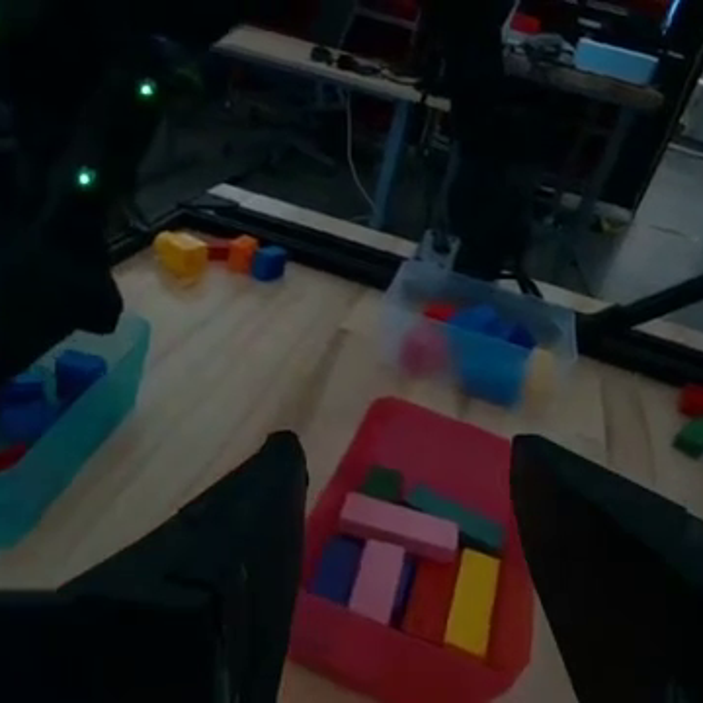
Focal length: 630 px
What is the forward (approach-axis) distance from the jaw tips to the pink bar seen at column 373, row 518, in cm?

Roughly 24.5 centimeters

